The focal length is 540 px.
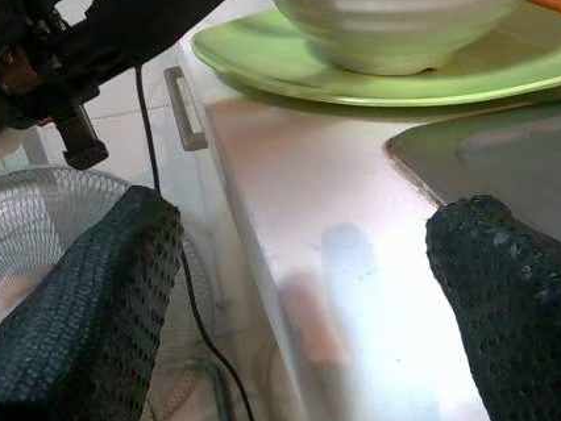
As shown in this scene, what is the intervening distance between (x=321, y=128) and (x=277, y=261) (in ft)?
0.300

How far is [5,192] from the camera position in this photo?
2.821 ft

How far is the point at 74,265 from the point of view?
72 millimetres

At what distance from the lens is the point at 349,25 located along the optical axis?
240 millimetres

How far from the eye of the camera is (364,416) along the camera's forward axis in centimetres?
12.4

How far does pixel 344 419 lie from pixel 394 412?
12 mm

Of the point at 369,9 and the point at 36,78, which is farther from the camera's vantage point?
the point at 369,9

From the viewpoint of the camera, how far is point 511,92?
220 millimetres

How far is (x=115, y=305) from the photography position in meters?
0.069

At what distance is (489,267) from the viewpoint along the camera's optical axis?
8.0 centimetres

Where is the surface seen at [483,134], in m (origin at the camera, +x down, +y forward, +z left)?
(-0.032, 0.219, -0.085)

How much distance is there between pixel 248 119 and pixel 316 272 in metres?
0.118

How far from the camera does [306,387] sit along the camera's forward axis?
140 mm

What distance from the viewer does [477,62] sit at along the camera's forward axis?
280 millimetres

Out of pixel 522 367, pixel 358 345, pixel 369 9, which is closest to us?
pixel 522 367

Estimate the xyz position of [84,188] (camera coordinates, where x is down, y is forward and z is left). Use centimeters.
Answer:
(-3.7, 88.8, 33.0)

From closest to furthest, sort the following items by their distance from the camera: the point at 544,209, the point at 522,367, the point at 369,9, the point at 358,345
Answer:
the point at 522,367 → the point at 358,345 → the point at 544,209 → the point at 369,9

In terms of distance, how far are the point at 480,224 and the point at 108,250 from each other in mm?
58

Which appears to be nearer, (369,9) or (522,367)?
(522,367)

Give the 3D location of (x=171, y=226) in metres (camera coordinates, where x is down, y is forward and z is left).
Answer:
(0.003, 0.097, 0.020)

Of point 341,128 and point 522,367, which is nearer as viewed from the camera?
point 522,367

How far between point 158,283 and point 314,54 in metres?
0.257

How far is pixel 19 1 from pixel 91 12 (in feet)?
0.094
